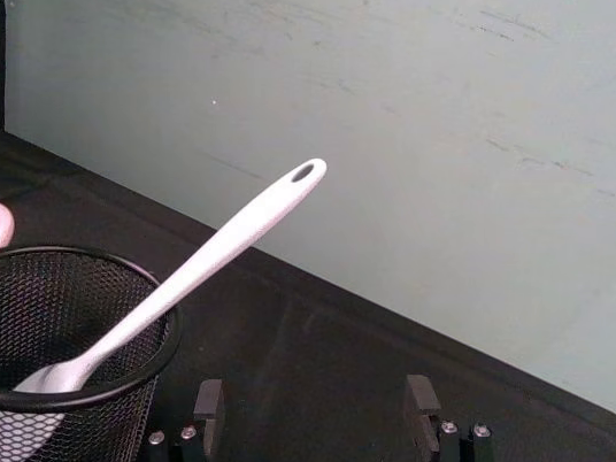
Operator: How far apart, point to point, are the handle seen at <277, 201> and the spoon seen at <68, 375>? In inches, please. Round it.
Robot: 4 in
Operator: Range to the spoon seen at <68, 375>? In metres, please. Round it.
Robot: 0.19 m
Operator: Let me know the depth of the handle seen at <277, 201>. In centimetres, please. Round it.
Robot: 19 cm
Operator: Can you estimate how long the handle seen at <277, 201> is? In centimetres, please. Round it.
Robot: 13 cm
